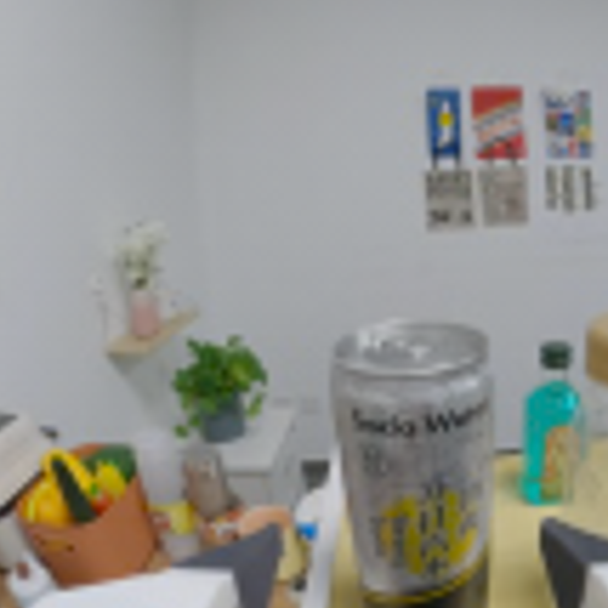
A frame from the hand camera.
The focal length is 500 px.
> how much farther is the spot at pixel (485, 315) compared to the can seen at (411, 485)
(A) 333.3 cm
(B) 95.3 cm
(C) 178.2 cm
(C)
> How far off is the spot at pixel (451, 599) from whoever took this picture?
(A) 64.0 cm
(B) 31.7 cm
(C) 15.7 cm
(C)
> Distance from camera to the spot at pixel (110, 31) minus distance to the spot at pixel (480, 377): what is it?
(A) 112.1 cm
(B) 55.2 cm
(A)
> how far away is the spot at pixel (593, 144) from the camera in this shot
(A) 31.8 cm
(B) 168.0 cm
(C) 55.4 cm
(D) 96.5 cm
(B)
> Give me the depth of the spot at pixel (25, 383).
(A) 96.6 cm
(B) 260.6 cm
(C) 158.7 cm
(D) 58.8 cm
(A)
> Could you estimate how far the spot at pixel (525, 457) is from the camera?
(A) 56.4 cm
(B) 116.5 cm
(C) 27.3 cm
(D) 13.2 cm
(C)
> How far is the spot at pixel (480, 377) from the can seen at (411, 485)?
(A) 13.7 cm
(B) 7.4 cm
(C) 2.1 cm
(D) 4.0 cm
(D)
